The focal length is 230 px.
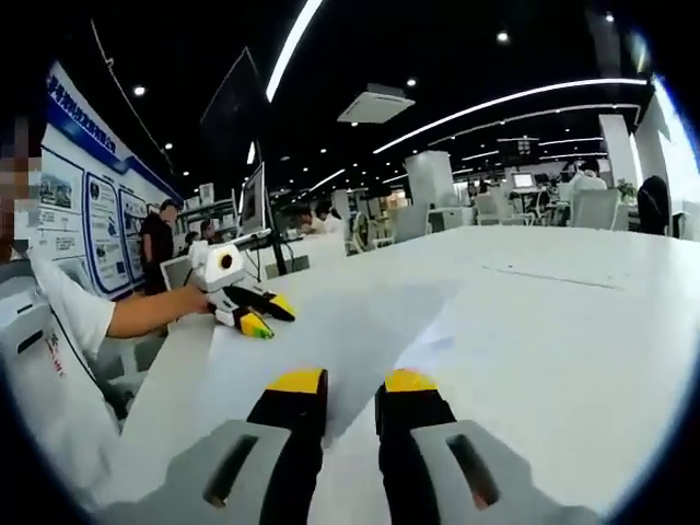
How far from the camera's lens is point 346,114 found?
2988mm

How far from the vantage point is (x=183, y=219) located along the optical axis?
4352 mm

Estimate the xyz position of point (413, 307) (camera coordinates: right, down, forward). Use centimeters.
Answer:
(8.4, 5.6, 29.5)

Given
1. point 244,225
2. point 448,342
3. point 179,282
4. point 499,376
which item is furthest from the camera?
point 179,282

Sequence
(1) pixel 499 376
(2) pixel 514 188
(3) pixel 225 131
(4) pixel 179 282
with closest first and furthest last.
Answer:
(1) pixel 499 376 → (3) pixel 225 131 → (4) pixel 179 282 → (2) pixel 514 188

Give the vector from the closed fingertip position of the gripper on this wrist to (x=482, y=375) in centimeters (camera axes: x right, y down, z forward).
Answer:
(9.0, 2.9, 1.3)

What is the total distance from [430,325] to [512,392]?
0.430 ft

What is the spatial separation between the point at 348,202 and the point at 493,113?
4.277 metres

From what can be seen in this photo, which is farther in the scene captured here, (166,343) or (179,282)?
(179,282)

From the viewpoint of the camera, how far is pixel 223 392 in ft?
0.565

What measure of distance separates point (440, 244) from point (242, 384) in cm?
66.6

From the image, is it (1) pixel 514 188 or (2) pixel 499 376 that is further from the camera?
(1) pixel 514 188

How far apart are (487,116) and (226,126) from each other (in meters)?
5.399

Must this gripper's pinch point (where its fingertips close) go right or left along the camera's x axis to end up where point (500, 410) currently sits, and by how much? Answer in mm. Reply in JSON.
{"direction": "right", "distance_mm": 85}

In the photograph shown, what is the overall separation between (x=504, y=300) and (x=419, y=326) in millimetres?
123

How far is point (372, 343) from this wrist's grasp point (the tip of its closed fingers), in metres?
0.106

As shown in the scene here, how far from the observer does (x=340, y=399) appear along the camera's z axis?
156 mm

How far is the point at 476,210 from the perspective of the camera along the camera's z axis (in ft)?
10.833

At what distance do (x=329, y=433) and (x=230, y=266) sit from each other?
0.994 feet

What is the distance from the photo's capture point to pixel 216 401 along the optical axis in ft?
0.514

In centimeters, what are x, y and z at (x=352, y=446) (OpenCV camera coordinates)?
(0.1, 11.1, 10.9)

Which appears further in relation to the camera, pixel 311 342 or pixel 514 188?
pixel 514 188

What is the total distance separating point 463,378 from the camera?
5.73 inches

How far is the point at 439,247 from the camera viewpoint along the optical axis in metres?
0.652

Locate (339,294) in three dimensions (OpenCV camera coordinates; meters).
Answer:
(-0.020, 0.052, 0.412)

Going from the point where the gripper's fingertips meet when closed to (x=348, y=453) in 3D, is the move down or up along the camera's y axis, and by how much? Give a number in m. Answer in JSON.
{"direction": "down", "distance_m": 0.057}

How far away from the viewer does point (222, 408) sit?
0.149 metres
